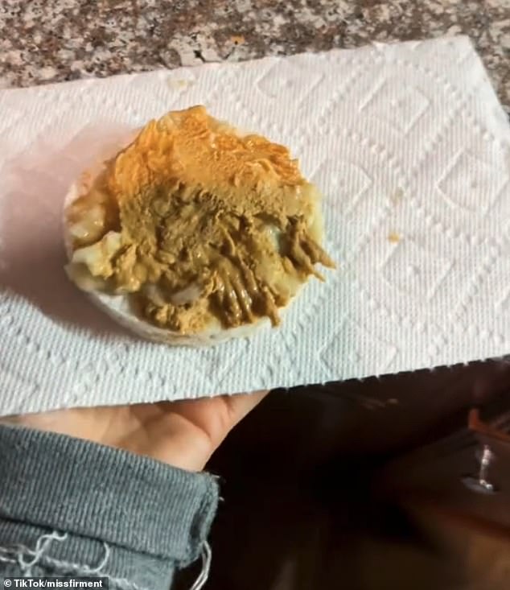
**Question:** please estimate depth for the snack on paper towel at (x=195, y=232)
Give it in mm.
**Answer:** It's 474 millimetres away.

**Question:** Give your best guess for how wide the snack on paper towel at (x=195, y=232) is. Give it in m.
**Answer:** That'd be about 0.090 metres.

